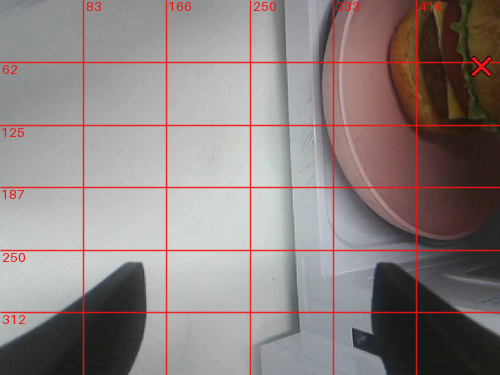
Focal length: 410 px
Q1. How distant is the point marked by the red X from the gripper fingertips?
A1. 21.7 centimeters.

